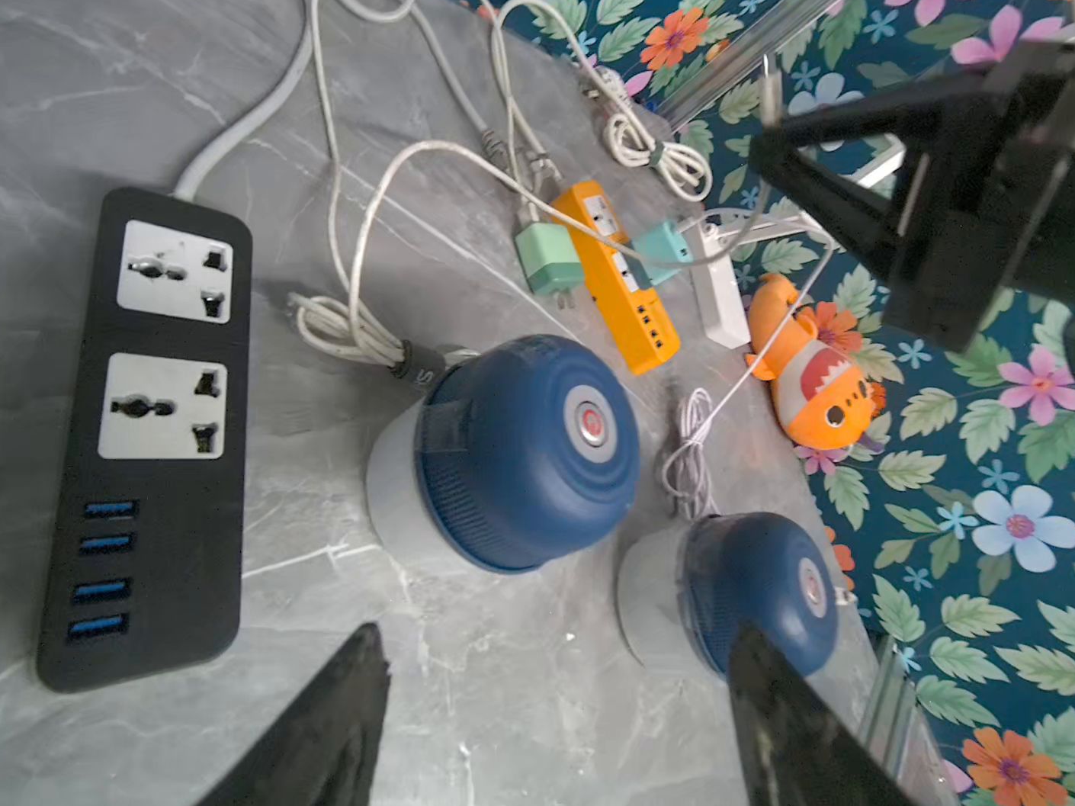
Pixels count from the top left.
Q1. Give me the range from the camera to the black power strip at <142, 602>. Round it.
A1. About 15 cm.

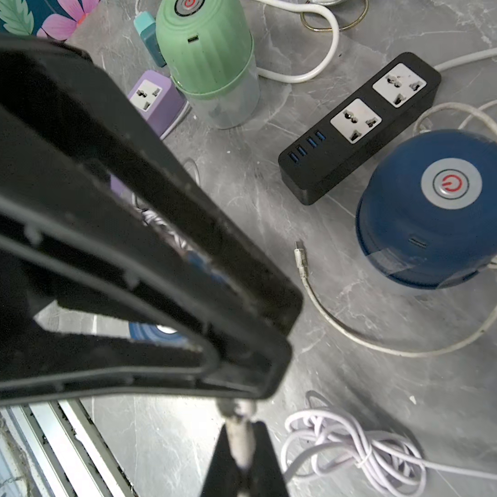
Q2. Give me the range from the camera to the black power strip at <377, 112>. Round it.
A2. About 28 cm.

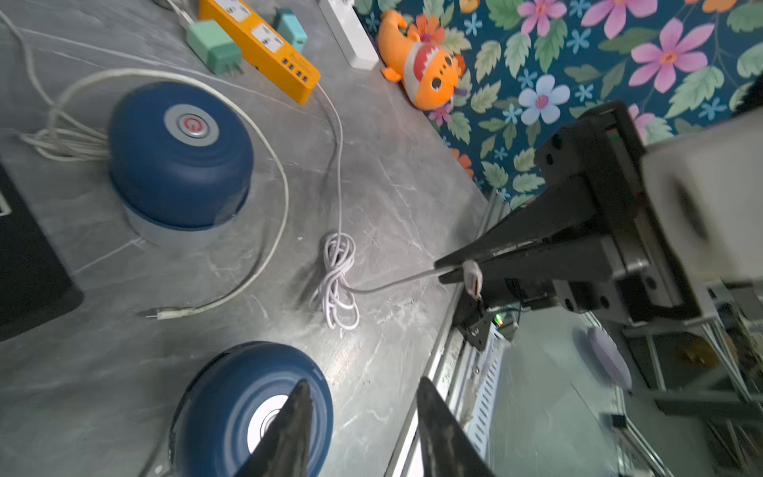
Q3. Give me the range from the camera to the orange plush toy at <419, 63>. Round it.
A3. About 53 cm.

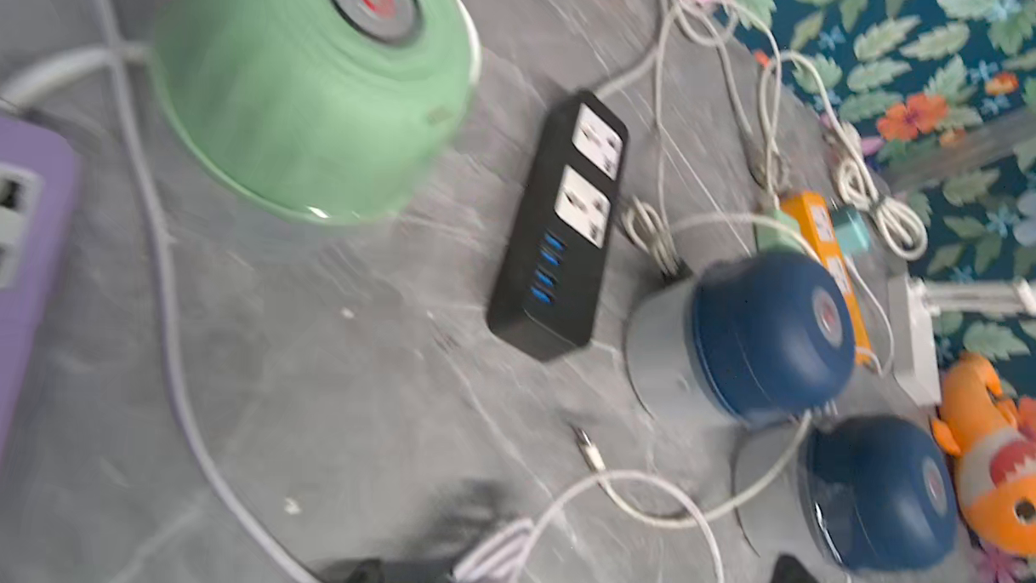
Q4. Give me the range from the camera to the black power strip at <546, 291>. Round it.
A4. About 28 cm.

